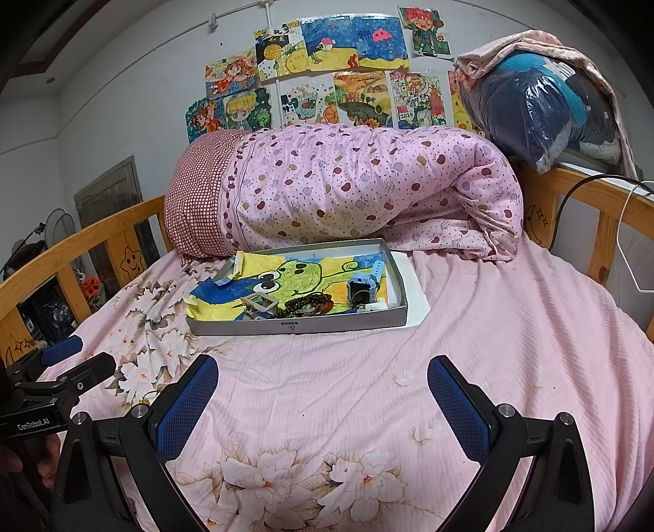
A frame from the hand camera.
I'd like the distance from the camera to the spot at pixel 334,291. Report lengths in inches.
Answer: 17.4 in or so.
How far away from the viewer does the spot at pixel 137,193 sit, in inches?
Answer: 48.6 in.
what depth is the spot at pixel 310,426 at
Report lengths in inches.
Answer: Close to 8.7 in.
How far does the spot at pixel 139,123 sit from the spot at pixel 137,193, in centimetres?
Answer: ~47.8 cm
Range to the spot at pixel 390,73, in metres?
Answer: Around 0.859 m.
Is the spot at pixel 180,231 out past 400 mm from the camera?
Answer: yes
